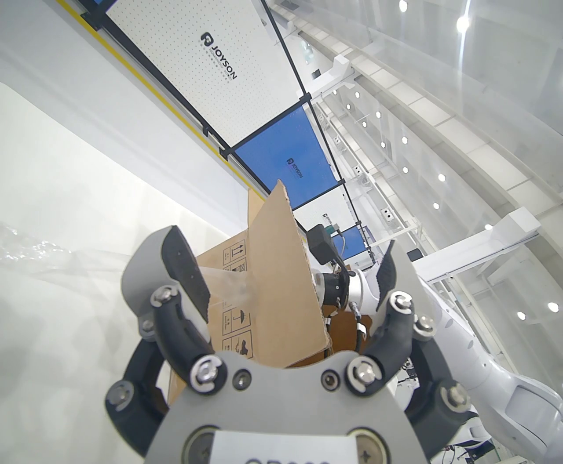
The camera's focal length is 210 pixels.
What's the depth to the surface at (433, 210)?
7.56 m
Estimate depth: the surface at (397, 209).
7.88 m
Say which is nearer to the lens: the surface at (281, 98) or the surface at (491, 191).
the surface at (281, 98)
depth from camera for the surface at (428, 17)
5.17 m
